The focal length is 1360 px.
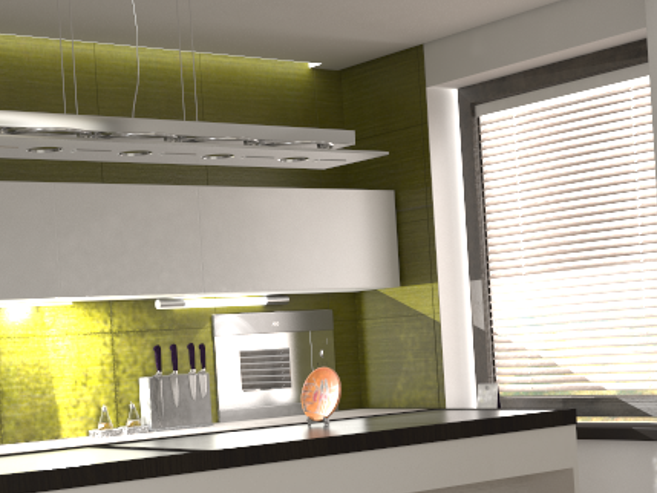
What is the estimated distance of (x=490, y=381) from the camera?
5921 millimetres

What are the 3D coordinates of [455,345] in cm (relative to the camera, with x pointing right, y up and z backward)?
(56, -43, -597)

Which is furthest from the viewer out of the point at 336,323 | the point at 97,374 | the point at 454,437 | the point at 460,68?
the point at 336,323

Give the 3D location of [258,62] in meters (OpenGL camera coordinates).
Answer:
(-0.32, 0.82, -6.13)

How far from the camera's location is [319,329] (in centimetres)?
618

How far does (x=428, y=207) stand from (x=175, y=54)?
1.27 meters

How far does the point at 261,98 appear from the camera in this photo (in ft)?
20.1

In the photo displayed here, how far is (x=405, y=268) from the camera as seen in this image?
6.09 meters

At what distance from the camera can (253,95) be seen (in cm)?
610

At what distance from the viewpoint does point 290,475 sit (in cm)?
376

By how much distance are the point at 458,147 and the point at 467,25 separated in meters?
0.62

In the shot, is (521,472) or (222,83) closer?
(521,472)

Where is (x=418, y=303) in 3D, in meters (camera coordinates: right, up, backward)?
(0.40, -0.26, -6.02)

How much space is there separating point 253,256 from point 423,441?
5.62ft

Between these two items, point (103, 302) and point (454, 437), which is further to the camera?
point (103, 302)

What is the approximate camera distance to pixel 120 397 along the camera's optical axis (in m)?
5.51

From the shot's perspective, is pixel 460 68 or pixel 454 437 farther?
pixel 460 68

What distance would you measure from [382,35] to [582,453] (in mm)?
1909

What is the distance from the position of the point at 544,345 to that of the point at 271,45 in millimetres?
1703

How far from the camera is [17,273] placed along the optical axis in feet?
16.1

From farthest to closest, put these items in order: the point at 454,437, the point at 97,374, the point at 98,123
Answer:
the point at 97,374
the point at 454,437
the point at 98,123

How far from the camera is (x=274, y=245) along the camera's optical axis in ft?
18.6

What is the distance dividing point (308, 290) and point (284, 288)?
162 millimetres
